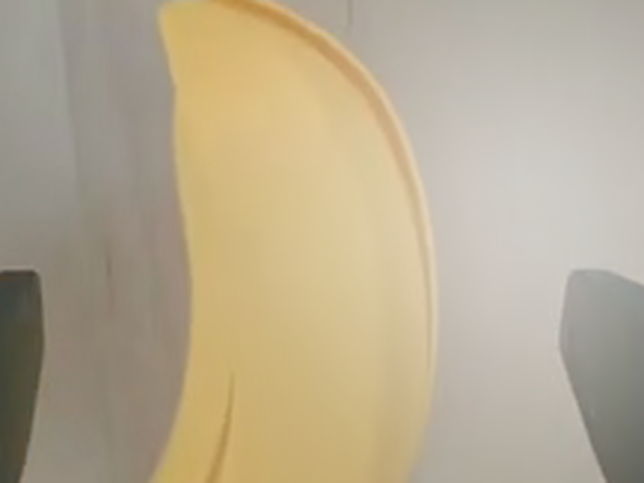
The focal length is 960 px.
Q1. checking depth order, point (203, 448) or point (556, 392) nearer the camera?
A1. point (203, 448)

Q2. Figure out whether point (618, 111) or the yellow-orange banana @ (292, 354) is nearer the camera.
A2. the yellow-orange banana @ (292, 354)

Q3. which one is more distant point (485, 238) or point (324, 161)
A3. point (485, 238)

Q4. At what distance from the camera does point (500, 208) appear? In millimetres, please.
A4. about 153 mm

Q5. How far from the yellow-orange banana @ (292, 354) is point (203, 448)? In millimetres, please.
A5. about 18 mm

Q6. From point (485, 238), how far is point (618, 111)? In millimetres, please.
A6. about 29 mm

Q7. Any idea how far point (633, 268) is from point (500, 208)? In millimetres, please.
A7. about 23 mm

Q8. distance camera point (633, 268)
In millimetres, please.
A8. about 157 mm

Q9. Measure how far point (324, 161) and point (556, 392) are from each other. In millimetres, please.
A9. about 63 mm

